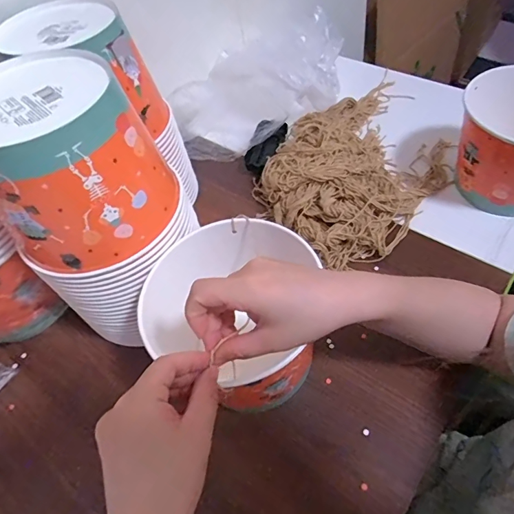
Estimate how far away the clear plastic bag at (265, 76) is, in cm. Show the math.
Endpoints: (181, 135), (341, 43)
True span ≈ 30.8 cm
Apparent span = √((341 − 181)² + (135 − 43)²) = 185 px
Focal length ≈ 410 px
Distance = focal length × true span ÷ apparent span = 410 × 30.8 ÷ 185 = 68.3 cm
